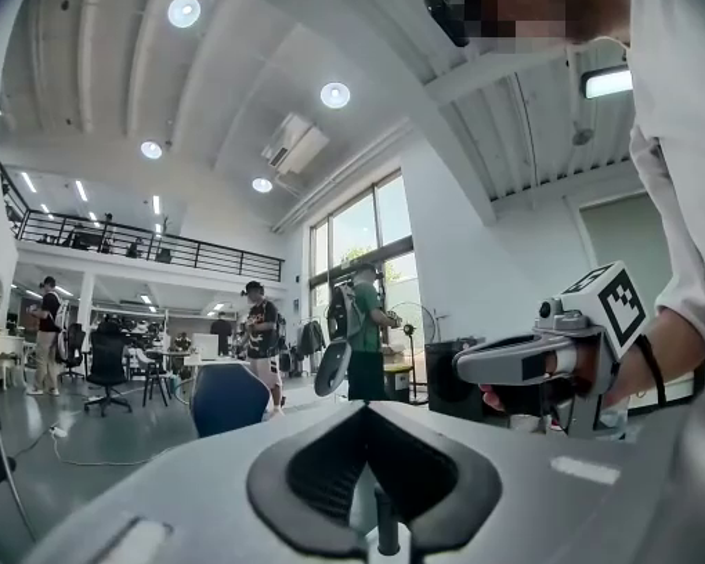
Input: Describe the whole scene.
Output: Dark gripper jaws are in the foreground over a pale surface, and at the right a person in a white top has a grey device with a black-and-white patterned marker cube at their hand. Behind them is a high-ceilinged white room with round ceiling lights, a tall window and an upper level with a dark railing. Several people stand among chairs and other furniture, including one in green near the window.
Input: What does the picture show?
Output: A wide-angle view from a gripper with dark jaws in a large, bright indoor workspace, with several people standing around and another gripper-like device on someone's arm at the right.
Input: From where the camera is, is the blue chair located at x=228, y=397 the more distant one compared to pixel x=177, y=188? Return a boolean.
Output: False
